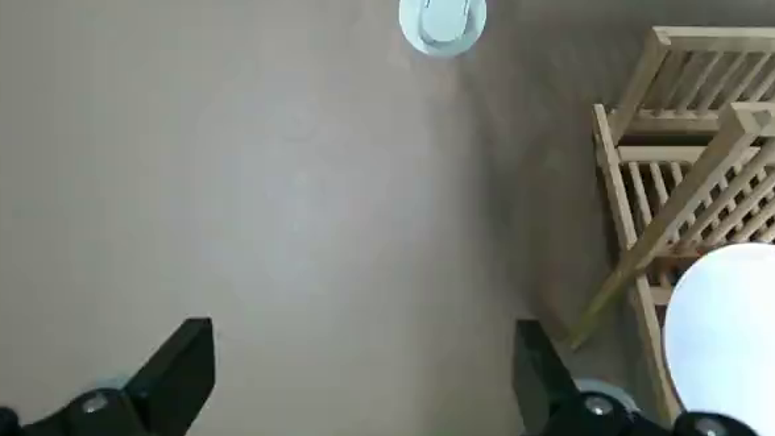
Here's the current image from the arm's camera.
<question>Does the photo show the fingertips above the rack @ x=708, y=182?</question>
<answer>No.</answer>
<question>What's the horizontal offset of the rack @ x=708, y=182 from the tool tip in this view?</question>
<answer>About 0.219 metres right.</answer>
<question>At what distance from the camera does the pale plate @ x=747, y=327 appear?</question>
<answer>Around 0.432 metres.</answer>
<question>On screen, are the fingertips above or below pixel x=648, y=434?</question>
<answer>The fingertips appear above pixel x=648, y=434 in the shot.</answer>
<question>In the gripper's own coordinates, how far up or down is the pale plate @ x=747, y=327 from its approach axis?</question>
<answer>The gripper should go 0.124 metres down.</answer>
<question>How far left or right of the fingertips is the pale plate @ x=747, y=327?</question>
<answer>For the pale plate @ x=747, y=327: 0.306 metres right.</answer>
